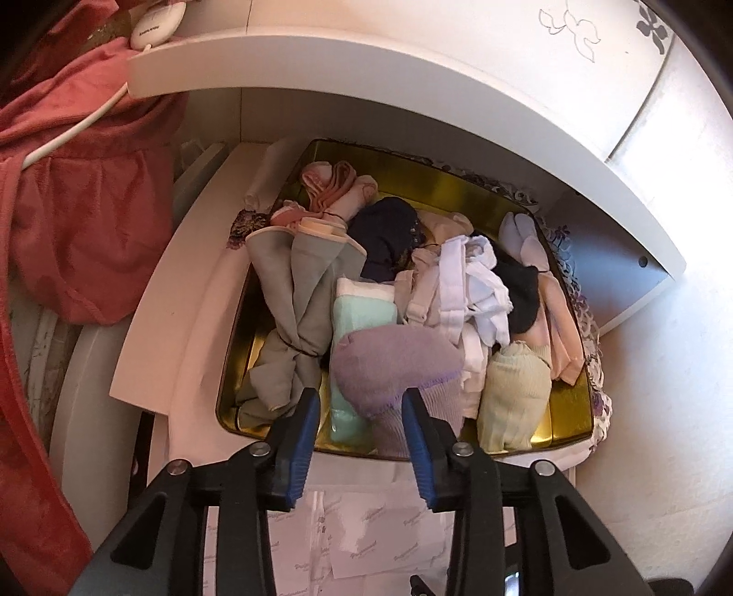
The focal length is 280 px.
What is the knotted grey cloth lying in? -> It is lying in a shiny gold tray.
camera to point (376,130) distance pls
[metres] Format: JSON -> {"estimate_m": 0.313}
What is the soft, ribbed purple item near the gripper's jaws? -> It looks like a rolled-up sock.
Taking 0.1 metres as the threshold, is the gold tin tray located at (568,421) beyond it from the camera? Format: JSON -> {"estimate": true}
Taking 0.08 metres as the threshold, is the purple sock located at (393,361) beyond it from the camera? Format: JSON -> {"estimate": true}
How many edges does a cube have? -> Twelve edges
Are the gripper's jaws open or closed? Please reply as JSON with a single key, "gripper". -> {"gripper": "open"}
